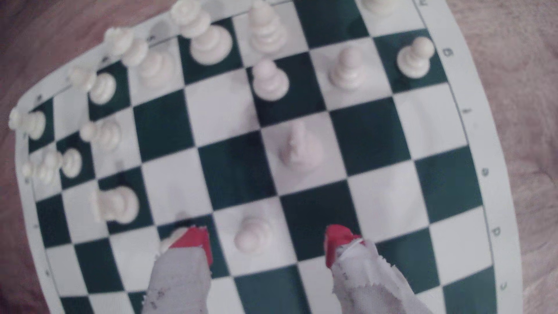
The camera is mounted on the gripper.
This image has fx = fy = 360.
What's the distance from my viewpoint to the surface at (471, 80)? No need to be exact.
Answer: Approximately 7 in.
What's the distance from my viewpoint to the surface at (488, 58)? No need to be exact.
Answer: Approximately 7 in.
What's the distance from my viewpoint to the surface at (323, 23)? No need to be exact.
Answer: Approximately 8 in.
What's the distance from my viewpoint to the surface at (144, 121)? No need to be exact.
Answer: Approximately 8 in.
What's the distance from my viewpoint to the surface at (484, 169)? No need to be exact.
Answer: Approximately 7 in.
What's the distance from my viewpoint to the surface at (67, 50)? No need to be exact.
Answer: Approximately 8 in.
